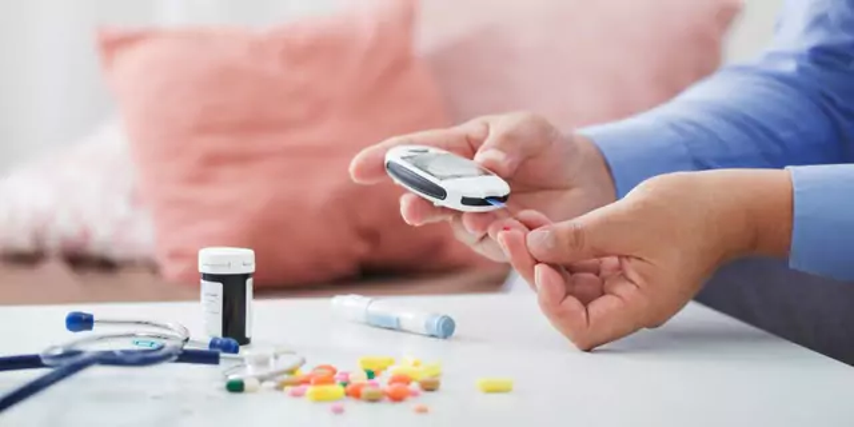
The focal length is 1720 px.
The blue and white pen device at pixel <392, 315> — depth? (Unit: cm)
114.7 centimeters
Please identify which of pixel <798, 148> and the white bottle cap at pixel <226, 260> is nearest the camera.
the white bottle cap at pixel <226, 260>
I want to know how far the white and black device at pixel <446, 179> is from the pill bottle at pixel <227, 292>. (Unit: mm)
158 millimeters
